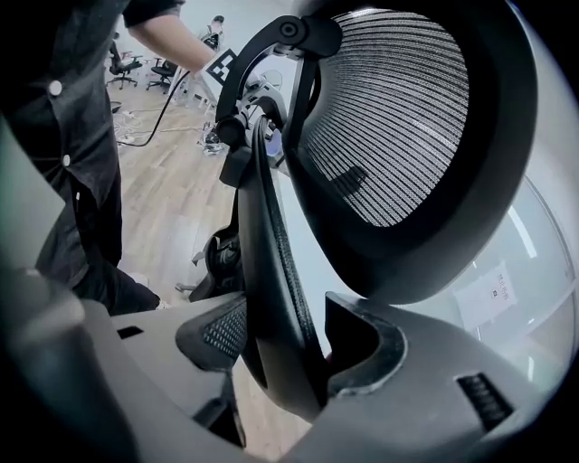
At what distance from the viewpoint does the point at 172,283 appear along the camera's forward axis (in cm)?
62.7

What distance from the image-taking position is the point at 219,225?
1.01 m

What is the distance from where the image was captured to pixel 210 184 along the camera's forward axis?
3.703ft

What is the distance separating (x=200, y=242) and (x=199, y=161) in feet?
2.93

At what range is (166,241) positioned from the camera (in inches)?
27.61

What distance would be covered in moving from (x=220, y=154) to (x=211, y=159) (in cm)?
18.3

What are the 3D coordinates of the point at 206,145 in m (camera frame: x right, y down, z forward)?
(-0.964, -0.970, 1.279)

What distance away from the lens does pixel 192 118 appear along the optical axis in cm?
134.9

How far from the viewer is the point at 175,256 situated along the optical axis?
70.4 centimetres

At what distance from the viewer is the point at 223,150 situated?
1.46m

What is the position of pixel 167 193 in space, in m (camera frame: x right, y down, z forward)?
(-0.941, -0.273, 0.822)

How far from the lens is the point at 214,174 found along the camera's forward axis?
1.21 metres

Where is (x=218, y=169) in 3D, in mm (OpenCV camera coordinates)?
(-760, -633, 1276)

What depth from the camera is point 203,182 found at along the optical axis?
1087 mm

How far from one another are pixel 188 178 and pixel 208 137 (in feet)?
2.34
